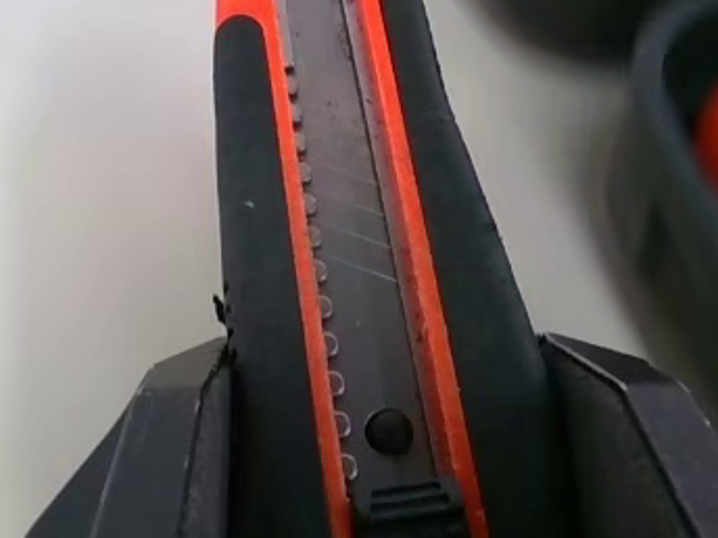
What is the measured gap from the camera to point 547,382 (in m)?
0.086

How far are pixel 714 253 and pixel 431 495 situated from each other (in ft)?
0.193

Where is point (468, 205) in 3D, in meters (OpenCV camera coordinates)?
(0.013, -0.007, 0.096)

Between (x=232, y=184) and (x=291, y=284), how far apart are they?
16mm

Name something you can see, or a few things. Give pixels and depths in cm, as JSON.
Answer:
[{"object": "utility knife", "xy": [353, 303], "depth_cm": 9.3}]

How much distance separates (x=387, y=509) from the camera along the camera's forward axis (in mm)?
78

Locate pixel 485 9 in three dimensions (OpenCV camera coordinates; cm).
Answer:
(2.7, -5.5, 18.0)

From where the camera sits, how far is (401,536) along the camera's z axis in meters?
0.076

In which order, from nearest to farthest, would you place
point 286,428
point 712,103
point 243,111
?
point 286,428 < point 243,111 < point 712,103

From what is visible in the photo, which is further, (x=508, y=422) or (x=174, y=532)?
(x=508, y=422)

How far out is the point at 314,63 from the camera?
0.112m

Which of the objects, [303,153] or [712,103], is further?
[712,103]

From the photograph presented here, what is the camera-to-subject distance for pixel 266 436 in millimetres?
81

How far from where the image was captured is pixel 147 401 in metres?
0.073

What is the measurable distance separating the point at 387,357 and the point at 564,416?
19 millimetres

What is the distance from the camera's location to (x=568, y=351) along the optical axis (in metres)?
0.085

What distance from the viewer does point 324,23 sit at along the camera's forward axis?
4.57 inches
